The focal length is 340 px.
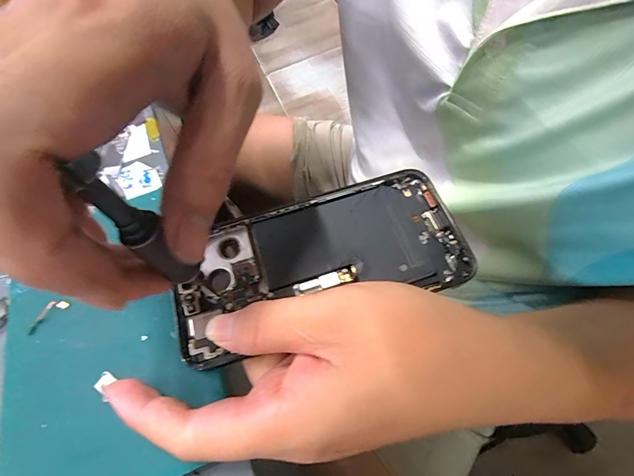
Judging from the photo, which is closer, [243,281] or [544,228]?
[243,281]

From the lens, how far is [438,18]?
0.722ft

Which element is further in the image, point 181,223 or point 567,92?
point 567,92

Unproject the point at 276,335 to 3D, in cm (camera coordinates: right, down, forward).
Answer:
(-1.7, 4.1, 13.9)

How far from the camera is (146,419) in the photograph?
141mm

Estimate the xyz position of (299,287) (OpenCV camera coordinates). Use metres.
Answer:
(-0.009, 0.026, 0.180)

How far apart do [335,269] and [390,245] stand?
0.034 meters

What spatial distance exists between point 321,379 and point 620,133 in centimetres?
18.1

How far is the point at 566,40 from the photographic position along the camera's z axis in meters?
0.166

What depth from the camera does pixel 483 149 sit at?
0.762 ft

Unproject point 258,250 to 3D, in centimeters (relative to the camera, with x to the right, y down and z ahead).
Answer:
(-3.3, 0.7, 19.1)

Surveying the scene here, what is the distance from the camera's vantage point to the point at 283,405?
12.6 cm

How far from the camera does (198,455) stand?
0.132 meters

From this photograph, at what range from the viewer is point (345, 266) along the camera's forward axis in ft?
0.604

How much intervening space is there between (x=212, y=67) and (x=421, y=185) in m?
0.138

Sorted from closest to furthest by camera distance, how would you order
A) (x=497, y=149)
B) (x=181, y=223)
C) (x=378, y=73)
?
(x=181, y=223), (x=497, y=149), (x=378, y=73)

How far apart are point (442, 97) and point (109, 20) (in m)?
0.212

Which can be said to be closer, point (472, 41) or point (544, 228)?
point (472, 41)

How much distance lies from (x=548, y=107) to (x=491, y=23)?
57 mm

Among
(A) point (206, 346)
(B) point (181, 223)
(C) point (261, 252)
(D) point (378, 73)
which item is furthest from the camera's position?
(D) point (378, 73)

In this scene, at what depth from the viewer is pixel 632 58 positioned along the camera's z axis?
0.485 ft

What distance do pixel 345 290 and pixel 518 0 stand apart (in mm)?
177

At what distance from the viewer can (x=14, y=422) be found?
16.4 cm
